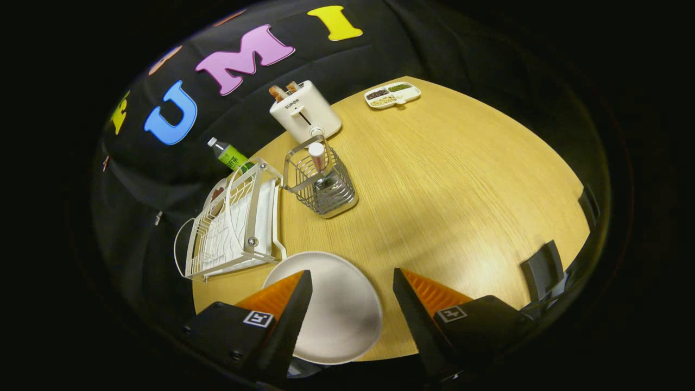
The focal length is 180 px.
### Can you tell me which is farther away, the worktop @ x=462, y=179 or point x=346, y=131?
point x=346, y=131

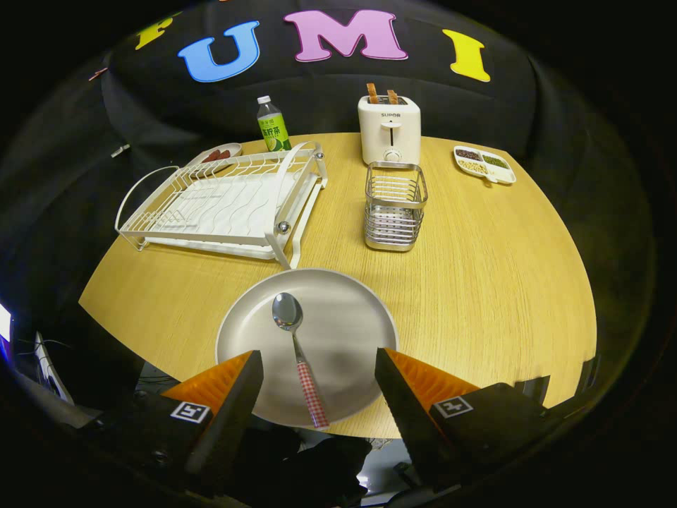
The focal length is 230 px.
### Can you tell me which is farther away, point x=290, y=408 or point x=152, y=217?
point x=152, y=217

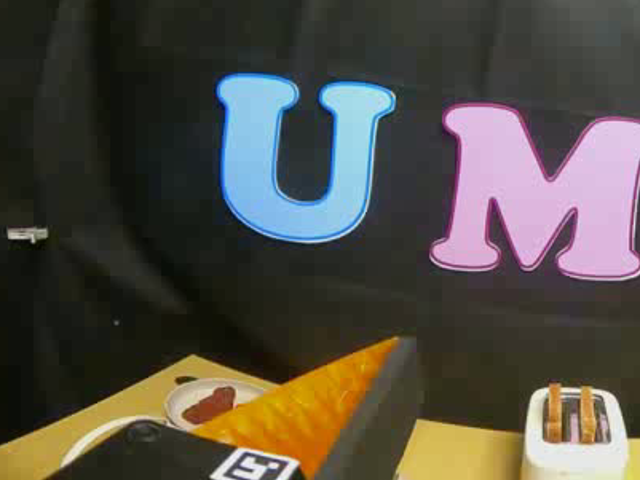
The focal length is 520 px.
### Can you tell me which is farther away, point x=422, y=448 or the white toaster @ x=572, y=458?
point x=422, y=448

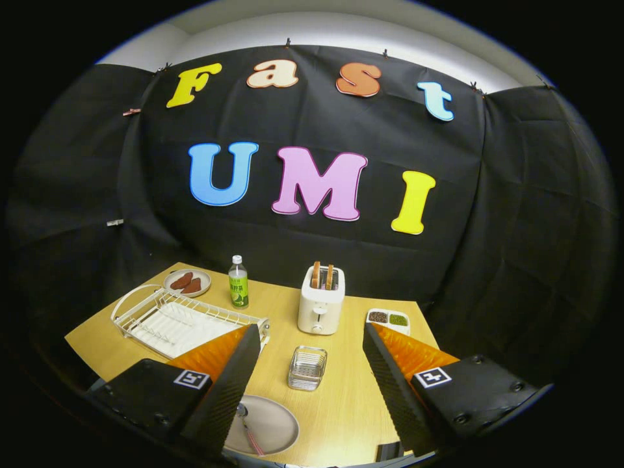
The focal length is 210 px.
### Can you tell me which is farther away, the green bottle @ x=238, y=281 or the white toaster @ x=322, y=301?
green bottle

